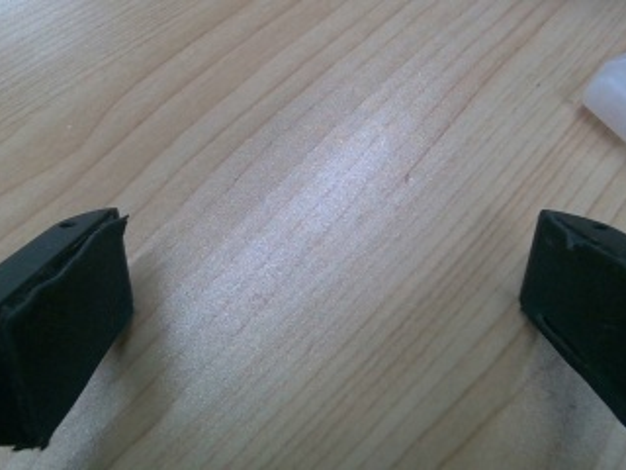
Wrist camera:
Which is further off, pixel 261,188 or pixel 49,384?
pixel 261,188
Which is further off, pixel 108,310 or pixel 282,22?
pixel 282,22
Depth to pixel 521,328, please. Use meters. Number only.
0.098
